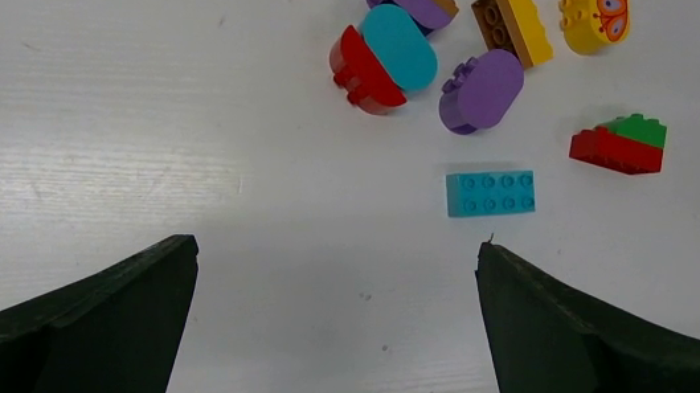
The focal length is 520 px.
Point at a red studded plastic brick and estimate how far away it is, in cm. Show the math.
Location: (600, 148)
Edges: (573, 138), (661, 164)
Size in pixels = √((661 − 573)² + (164 − 138)²) = 92 px
Actual size ≈ 7.1 cm
Distance from the camera = focal length × actual size ÷ size in pixels = 520 × 7.1 ÷ 92 = 40.1 cm
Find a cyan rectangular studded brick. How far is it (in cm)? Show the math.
Location: (488, 192)
Edges: (448, 196), (534, 191)
Size in pixels = √((534 − 448)² + (196 − 191)²) = 86 px
Actual size ≈ 6.6 cm
Distance from the camera = focal length × actual size ÷ size in pixels = 520 × 6.6 ÷ 86 = 39.9 cm
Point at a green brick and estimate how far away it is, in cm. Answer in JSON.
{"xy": [647, 130], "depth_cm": 40.6}
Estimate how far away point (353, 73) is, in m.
0.341
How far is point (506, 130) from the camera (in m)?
0.405
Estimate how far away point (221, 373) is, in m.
0.338
